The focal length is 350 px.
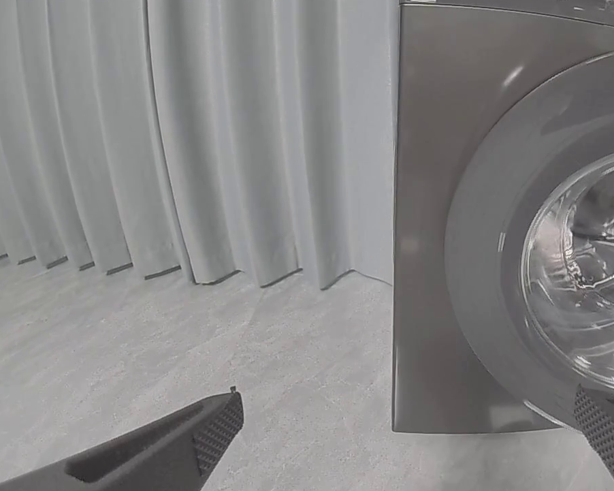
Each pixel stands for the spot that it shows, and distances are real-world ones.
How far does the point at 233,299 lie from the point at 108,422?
19.24 inches

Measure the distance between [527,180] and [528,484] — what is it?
55.7cm

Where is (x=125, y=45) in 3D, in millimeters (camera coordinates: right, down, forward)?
(-527, -528, 873)

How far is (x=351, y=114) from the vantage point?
2.851ft

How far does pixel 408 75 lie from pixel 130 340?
3.240 ft

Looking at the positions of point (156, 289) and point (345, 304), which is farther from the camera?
point (156, 289)

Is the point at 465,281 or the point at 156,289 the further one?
the point at 156,289

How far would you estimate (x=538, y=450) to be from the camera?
53.4 cm

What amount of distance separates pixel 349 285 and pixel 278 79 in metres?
0.636

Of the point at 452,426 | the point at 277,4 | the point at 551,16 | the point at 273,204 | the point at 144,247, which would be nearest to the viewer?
the point at 551,16

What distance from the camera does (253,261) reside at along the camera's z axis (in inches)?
42.96

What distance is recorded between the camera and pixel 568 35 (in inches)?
9.91

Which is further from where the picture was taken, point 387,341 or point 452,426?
point 387,341

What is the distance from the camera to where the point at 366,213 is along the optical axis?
0.975 meters

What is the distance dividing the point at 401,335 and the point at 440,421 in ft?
0.784

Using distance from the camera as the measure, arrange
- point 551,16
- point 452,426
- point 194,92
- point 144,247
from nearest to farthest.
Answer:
point 551,16, point 452,426, point 194,92, point 144,247

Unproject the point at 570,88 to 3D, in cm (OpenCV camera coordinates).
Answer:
(24.7, -15.2, 25.7)

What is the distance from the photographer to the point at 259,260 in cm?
109.1

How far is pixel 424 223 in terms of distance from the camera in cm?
40.1

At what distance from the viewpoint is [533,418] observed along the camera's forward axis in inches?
21.07

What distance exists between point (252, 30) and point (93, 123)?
0.577 metres

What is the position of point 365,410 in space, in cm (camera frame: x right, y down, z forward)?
(11.1, 34.9, 70.7)

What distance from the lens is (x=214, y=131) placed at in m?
0.975
